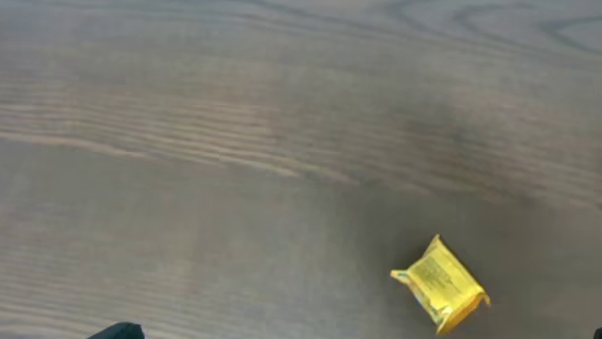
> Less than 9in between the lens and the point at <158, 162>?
No.
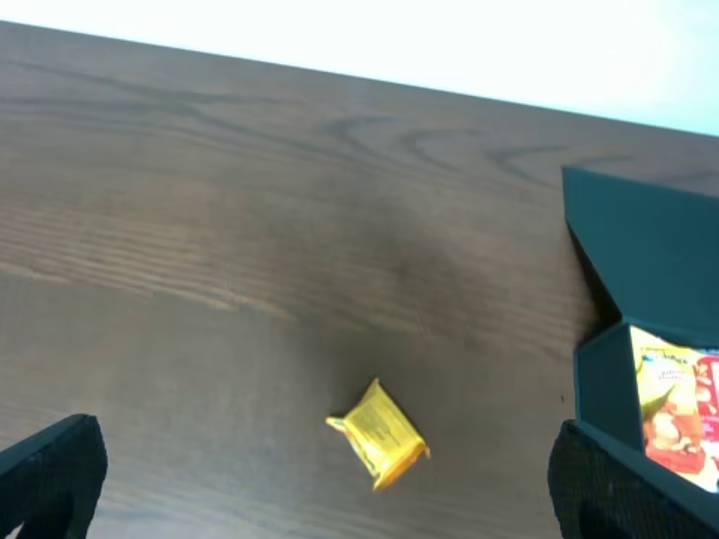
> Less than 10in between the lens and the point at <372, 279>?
No.
